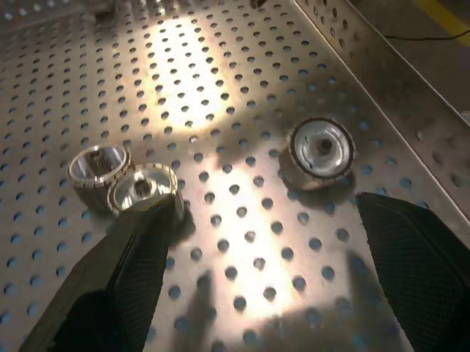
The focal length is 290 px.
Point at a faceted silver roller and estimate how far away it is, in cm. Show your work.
Location: (317, 157)
Opposite edges: (280, 164), (352, 140)
Apparent size = sqrt((352 - 280)**2 + (164 - 140)**2) = 76 px
Physical size ~ 4.1 cm
Distance from the camera = focal length * physical size / apparent size = 290 * 4.1 / 76 = 15.6 cm
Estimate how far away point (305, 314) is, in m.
0.130
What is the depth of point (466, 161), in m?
0.141
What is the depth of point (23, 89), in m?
0.242
